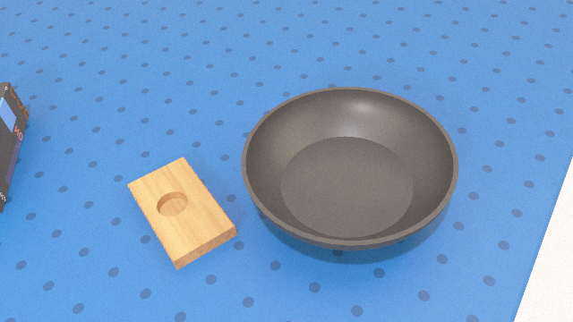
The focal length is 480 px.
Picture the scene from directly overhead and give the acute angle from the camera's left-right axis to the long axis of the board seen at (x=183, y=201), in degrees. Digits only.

56

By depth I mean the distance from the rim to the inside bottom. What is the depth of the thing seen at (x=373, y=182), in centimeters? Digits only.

2.4

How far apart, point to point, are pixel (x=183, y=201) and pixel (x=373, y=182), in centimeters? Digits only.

11.1

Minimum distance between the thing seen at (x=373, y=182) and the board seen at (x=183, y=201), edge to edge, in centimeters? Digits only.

1.8

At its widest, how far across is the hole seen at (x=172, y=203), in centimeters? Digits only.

1.8

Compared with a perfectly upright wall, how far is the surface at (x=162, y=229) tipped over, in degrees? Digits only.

90

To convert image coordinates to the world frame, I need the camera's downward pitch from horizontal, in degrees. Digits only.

47

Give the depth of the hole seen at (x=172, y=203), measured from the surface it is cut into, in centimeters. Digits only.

0.6

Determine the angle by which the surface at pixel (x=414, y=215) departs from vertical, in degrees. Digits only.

48

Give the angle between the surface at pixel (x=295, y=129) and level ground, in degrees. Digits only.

47

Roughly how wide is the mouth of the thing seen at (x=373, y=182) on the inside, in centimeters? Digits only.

11.0

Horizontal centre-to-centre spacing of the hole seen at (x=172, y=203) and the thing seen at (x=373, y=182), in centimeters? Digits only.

10.0

